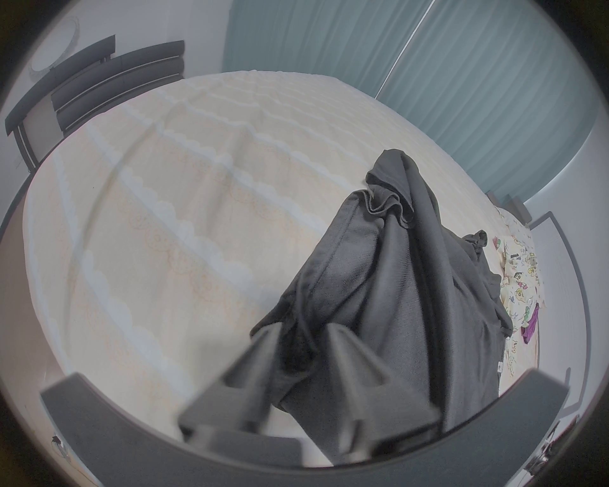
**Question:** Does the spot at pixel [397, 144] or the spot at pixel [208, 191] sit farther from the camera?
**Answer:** spot at pixel [397, 144]

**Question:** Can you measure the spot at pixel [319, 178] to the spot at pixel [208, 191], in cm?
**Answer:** 11.5

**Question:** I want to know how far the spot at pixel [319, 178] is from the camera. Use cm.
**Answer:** 17.7

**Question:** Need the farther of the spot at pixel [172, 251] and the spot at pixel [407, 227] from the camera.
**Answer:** spot at pixel [407, 227]

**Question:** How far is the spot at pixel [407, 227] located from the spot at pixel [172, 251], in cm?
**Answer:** 20.8

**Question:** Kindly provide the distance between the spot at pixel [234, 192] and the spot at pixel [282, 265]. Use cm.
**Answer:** 7.8

